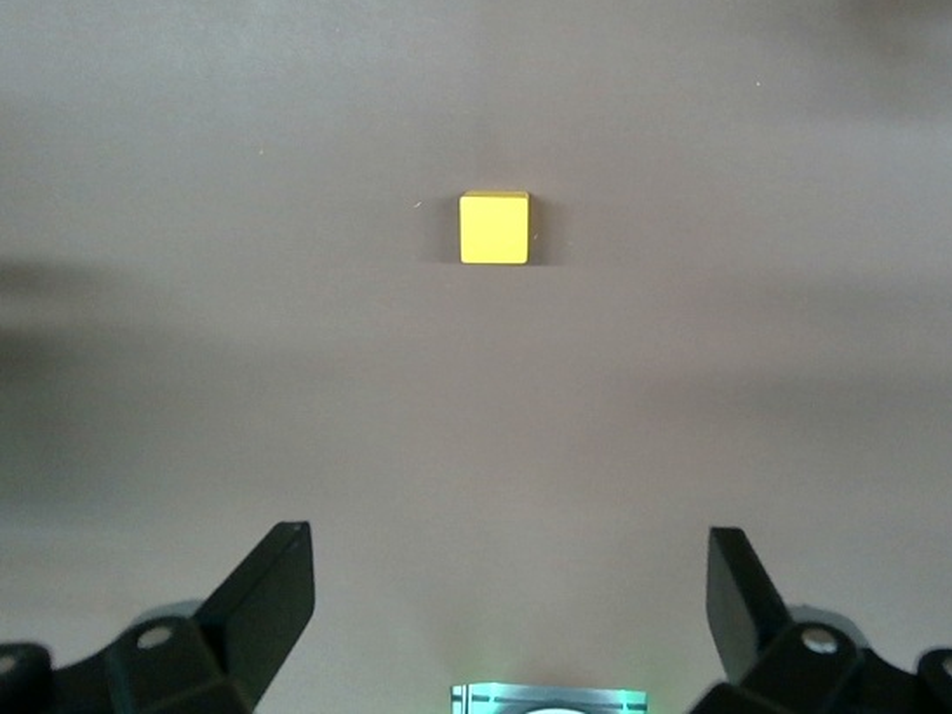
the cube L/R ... left
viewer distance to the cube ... 499 mm
